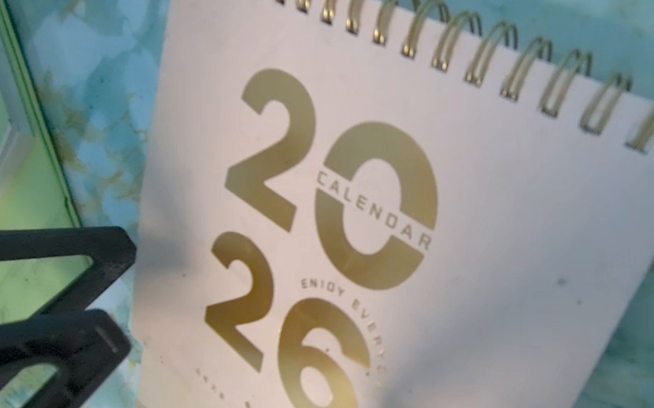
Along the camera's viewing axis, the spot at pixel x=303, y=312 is 12 cm out.
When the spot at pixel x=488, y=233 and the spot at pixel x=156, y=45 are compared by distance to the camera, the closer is the spot at pixel x=488, y=233.
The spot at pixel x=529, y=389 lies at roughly 7 cm from the camera.
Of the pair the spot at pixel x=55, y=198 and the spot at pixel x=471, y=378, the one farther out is the spot at pixel x=55, y=198.
